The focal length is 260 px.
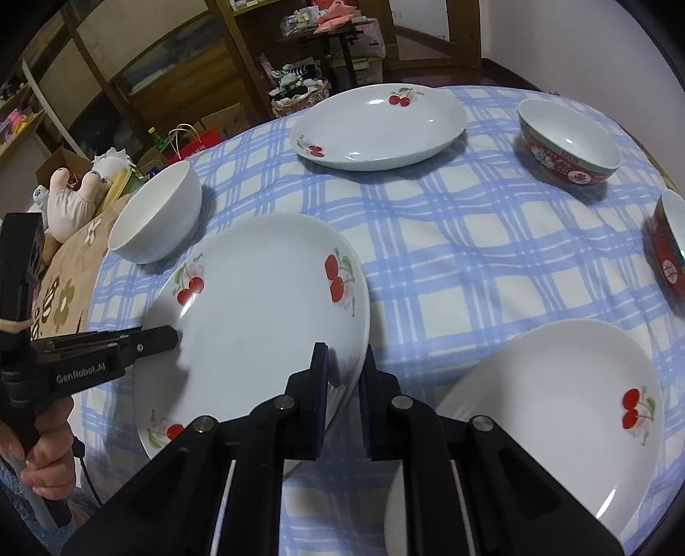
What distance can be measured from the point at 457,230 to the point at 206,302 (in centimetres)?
19.8

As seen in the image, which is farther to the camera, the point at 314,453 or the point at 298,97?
the point at 298,97

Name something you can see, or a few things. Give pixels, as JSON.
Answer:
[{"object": "plate", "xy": [556, 406]}]

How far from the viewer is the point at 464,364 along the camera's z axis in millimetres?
135

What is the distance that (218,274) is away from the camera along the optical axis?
19.4cm

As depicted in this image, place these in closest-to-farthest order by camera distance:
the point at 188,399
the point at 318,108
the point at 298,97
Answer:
the point at 188,399 → the point at 318,108 → the point at 298,97

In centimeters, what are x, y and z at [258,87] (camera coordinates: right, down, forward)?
(-38.9, -91.4, 93.6)

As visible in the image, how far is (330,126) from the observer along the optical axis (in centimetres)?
27.8

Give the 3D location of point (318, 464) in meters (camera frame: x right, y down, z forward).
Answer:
(-0.014, 0.106, 0.128)

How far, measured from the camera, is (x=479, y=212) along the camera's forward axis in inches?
6.82

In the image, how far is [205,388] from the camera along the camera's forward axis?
15.6 cm

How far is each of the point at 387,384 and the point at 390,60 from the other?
6.565 ft

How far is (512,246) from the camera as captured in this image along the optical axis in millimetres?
156

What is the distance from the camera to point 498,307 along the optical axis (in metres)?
0.140

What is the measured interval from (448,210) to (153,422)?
26.9cm

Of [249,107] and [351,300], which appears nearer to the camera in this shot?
[351,300]

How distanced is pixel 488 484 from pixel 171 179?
0.381 meters

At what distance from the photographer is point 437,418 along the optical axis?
2.66 inches
